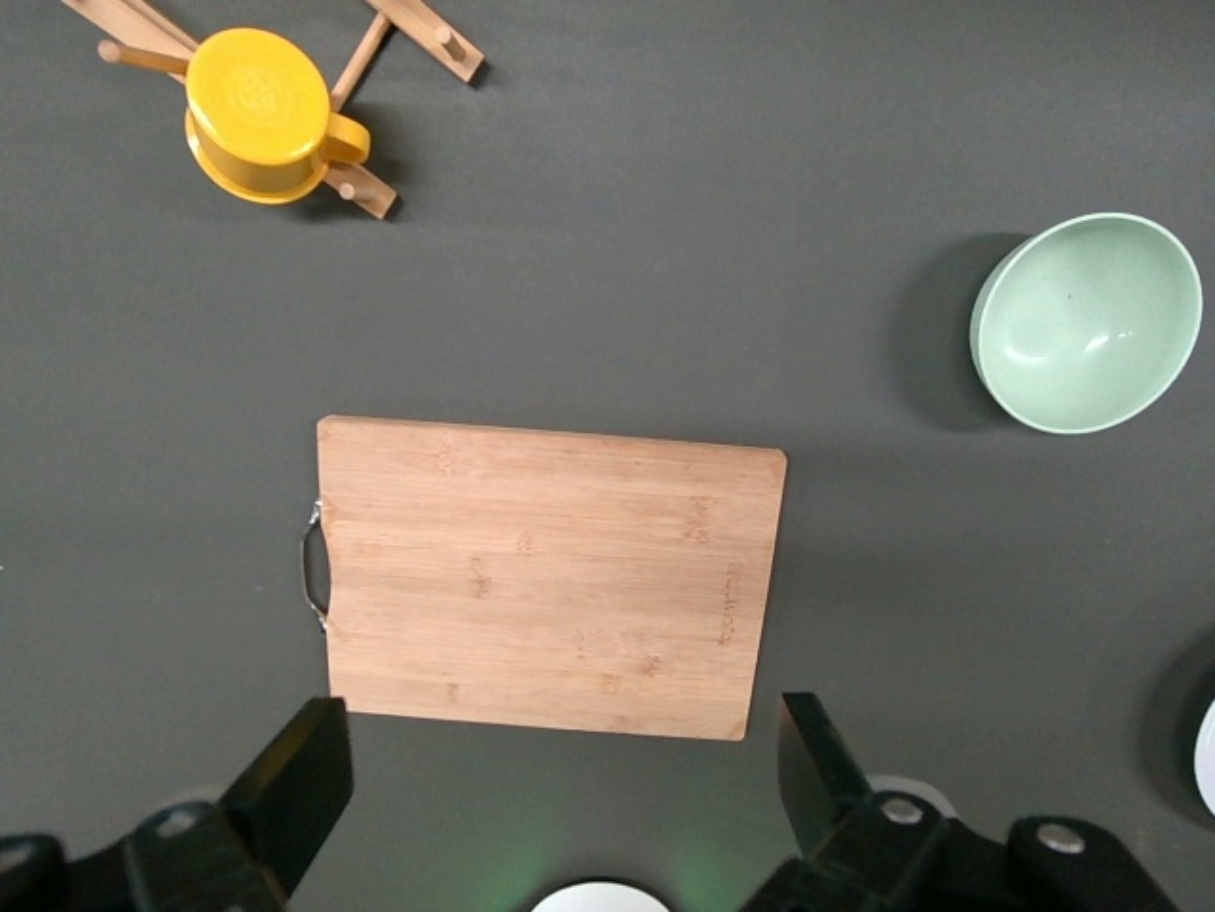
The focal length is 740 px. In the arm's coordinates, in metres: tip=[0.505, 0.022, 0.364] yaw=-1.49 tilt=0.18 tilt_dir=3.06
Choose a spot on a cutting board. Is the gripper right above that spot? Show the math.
Cutting board: at (528, 578)
Spot straight below the gripper: (612, 413)
Error right in the picture ~ -0.064 m
Error up in the picture ~ -0.121 m
Picture right, in the arm's axes = (cos(yaw), sin(yaw)) = (cos(-1.49), sin(-1.49)) = (0.081, -0.997)
Picture up, in the arm's axes = (-sin(yaw), cos(yaw)) = (0.997, 0.081)
Move = error right * picture right + error up * picture up = -0.064 * (0.081, -0.997) + (-0.121) * (0.997, 0.081) = (-0.126, 0.054) m
New position = tip + move = (0.505, 0.022) + (-0.126, 0.054) = (0.379, 0.076) m
Distance to move = sqrt((-0.126)**2 + 0.054**2) = 0.137 m
Lined up (within 0.02 m)? 0.137 >= 0.02, so no
